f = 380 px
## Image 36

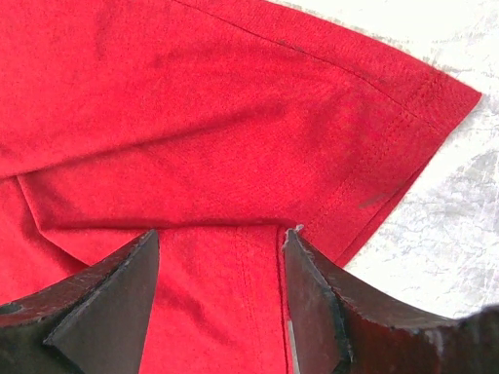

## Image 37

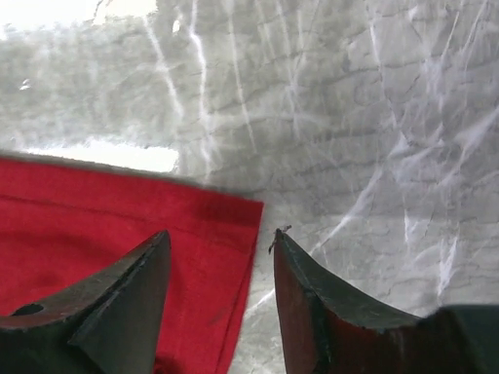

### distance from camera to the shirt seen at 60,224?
17.6 cm

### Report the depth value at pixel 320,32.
13.2 cm

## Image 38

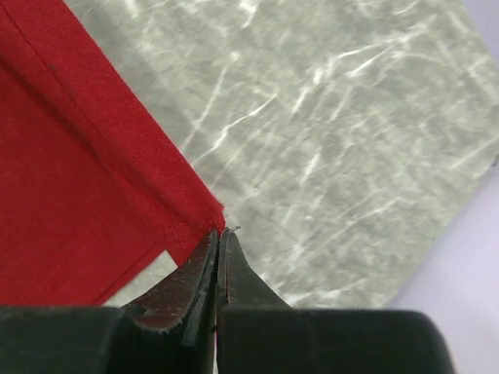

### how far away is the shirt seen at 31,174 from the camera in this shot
17.1 cm

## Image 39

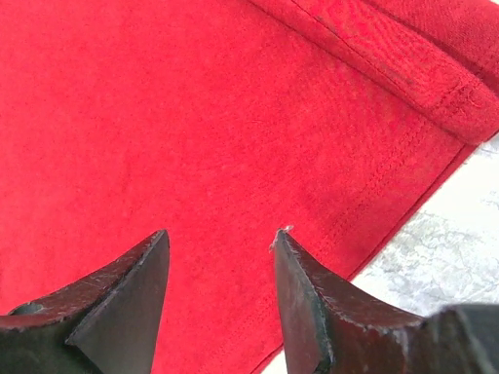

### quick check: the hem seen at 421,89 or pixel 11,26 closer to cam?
The hem seen at 421,89

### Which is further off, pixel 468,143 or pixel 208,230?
Pixel 208,230

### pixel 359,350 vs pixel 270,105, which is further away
Pixel 270,105

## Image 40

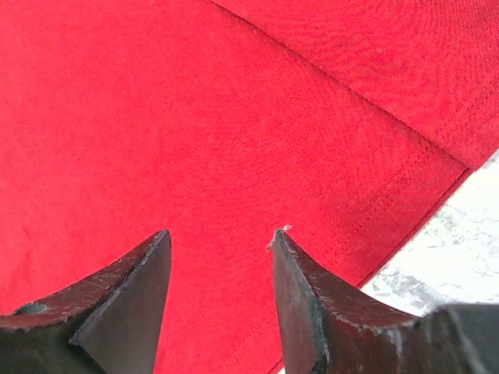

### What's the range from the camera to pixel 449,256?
20.2 cm

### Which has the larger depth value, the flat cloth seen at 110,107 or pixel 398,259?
The flat cloth seen at 110,107

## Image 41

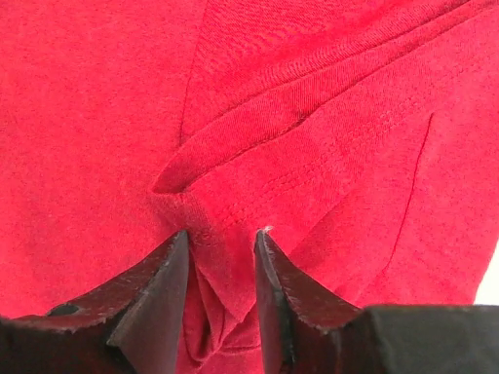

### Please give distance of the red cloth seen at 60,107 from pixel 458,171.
18.1 cm

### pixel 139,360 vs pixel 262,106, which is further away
Pixel 262,106

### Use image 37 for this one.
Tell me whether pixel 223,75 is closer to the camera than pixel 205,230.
Yes

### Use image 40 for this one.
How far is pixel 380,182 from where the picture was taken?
20.7 cm

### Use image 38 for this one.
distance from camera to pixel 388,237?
26.2 cm

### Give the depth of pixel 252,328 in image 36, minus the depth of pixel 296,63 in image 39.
3.9 cm

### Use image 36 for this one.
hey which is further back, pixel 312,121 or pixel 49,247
Pixel 49,247

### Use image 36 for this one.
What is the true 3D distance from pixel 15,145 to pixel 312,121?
19.8 cm

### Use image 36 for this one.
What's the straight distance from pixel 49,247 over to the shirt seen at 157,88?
13.9 cm

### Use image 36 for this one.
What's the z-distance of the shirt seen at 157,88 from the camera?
22.0 cm

